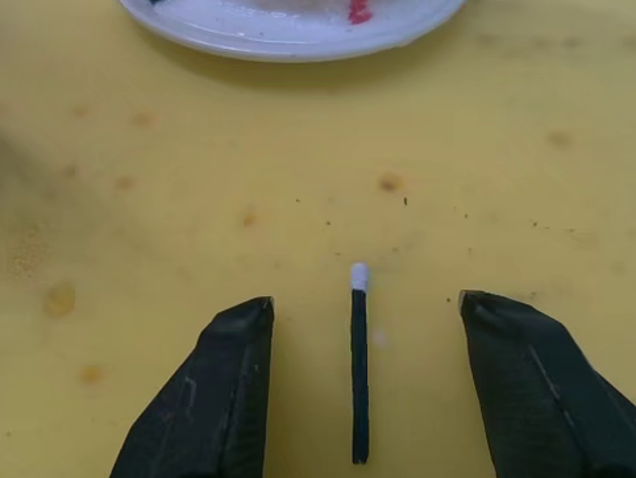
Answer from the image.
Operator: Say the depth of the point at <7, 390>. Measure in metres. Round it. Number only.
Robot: 0.09
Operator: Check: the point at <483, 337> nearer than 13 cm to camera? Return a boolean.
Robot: True
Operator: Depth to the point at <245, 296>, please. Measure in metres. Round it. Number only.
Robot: 0.11
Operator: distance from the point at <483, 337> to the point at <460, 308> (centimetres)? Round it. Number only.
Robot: 2
